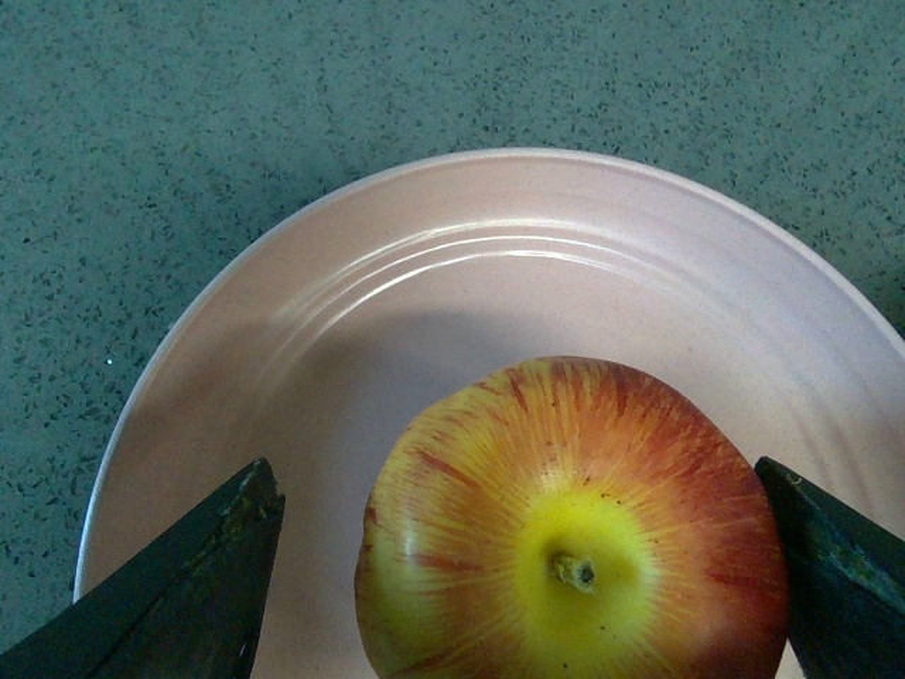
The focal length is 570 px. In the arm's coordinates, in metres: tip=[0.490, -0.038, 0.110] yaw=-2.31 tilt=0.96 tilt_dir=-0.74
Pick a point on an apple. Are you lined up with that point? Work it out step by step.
Apple: pixel (567, 524)
Spot straight below the gripper: (501, 466)
Offset right in the picture ≈ 0.007 m
Offset up in the picture ≈ -0.012 m
Picture right, in the arm's axes = (cos(yaw), sin(yaw)) = (cos(-2.31), sin(-2.31)) = (-0.674, -0.739)
Picture up, in the arm's axes = (-sin(yaw), cos(yaw)) = (0.739, -0.674)
Move = offset right × picture right + offset up × picture up = 0.007 × (-0.674, -0.739) + (-0.012) × (0.739, -0.674) = (-0.014, 0.003) m
New position = tip + move = (0.490, -0.038) + (-0.014, 0.003) = (0.476, -0.035) m
Distance to move = √((-0.014)² + 0.003²) = 0.014 m
Lined up (within 0.02 m)? 0.014 < 0.02, so yes
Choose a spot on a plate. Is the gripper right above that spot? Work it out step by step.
Plate: pixel (454, 268)
Spot straight below the gripper: (501, 466)
Offset right in the picture ≈ -0.008 m
Offset up in the picture ≈ 0.066 m
Picture right, in the arm's axes = (cos(yaw), sin(yaw)) = (cos(-2.31), sin(-2.31)) = (-0.674, -0.739)
Picture up, in the arm's axes = (-sin(yaw), cos(yaw)) = (0.739, -0.674)
Move = offset right × picture right + offset up × picture up = -0.008 × (-0.674, -0.739) + 0.066 × (0.739, -0.674) = (0.054, -0.039) m
New position = tip + move = (0.490, -0.038) + (0.054, -0.039) = (0.544, -0.077) m
Distance to move = √(0.054² + (-0.039)²) = 0.067 m
Lined up (within 0.02 m)? 0.067 ≥ 0.02, so no
